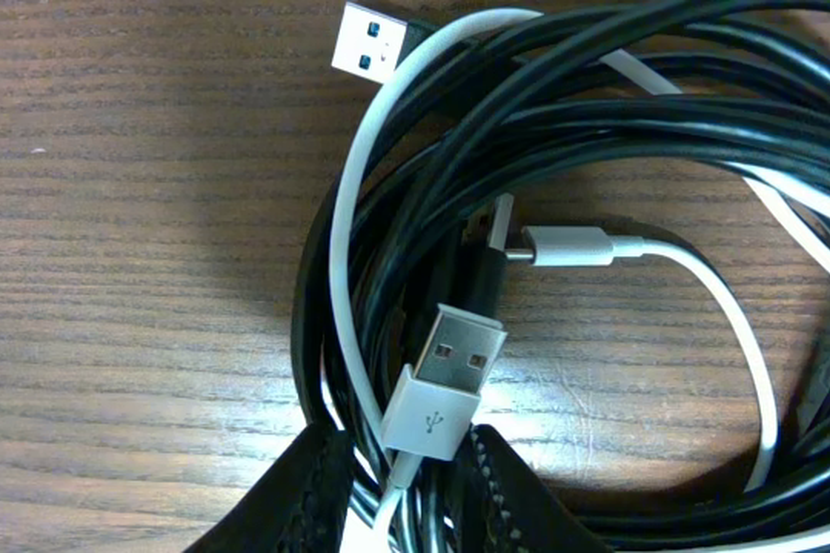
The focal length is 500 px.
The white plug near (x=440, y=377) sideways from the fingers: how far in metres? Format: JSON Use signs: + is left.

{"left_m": -0.008}

